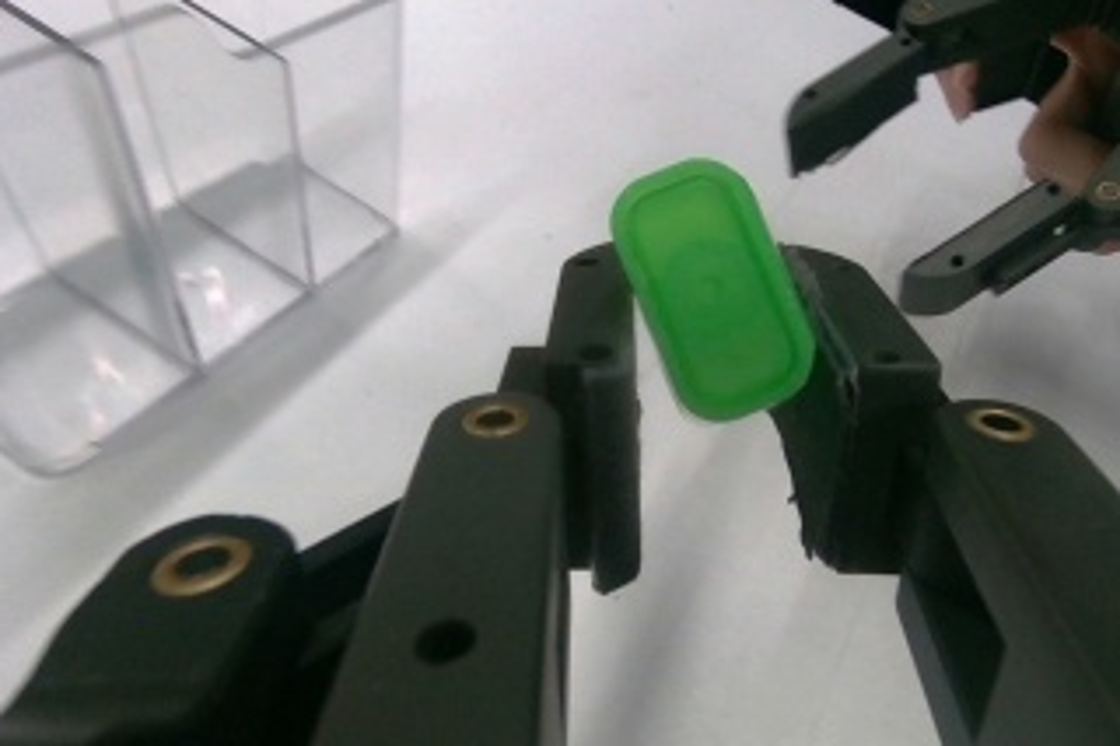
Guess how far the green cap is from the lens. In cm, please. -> about 9.3 cm
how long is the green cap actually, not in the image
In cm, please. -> about 3.1 cm
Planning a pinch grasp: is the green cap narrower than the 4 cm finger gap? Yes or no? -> yes
